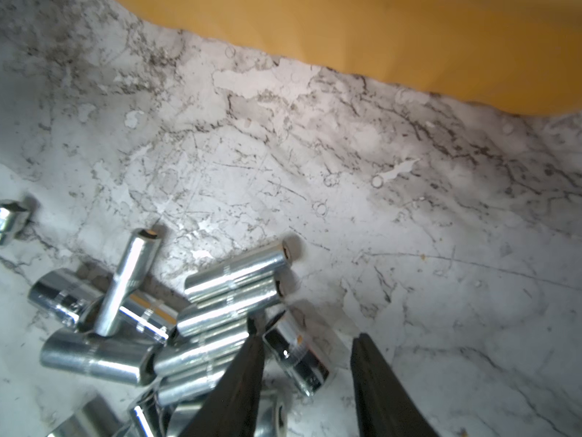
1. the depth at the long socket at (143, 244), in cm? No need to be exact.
The camera is 11 centimeters from the long socket at (143, 244).
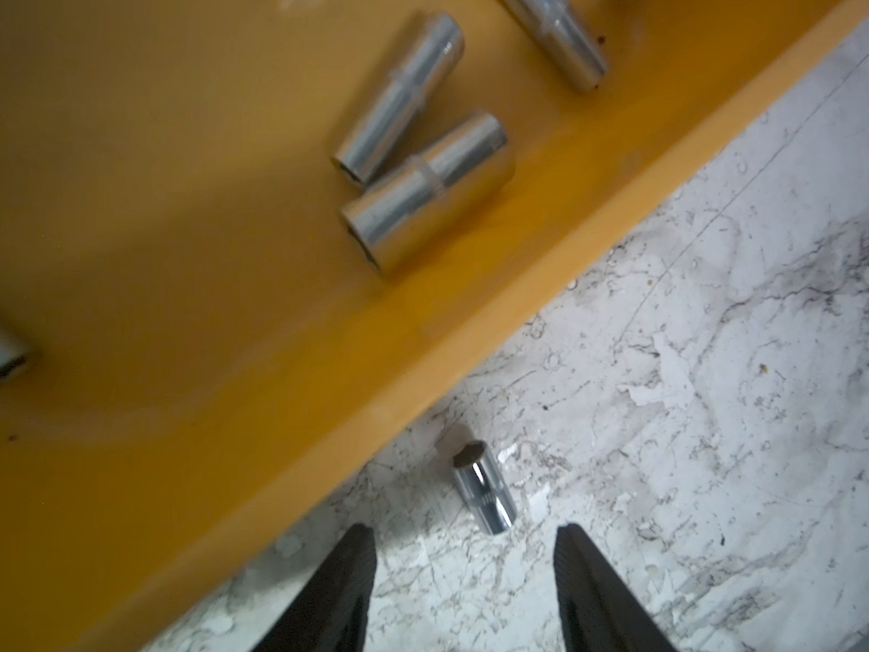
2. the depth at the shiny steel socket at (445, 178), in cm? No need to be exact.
The camera is 9 centimeters from the shiny steel socket at (445, 178).
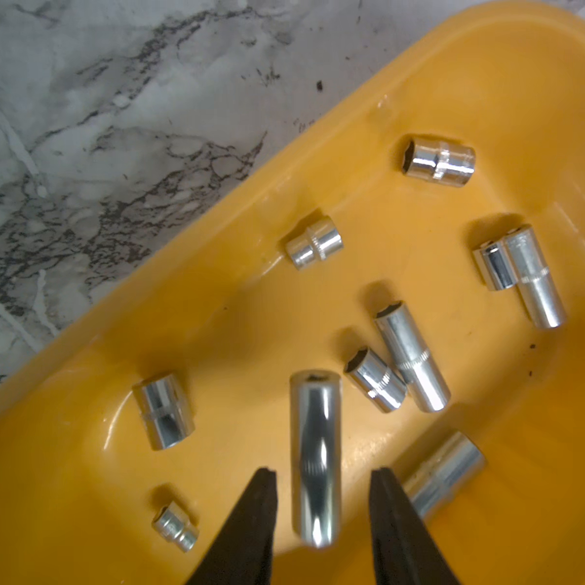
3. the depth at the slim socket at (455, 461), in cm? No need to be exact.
The camera is 15 centimeters from the slim socket at (455, 461).
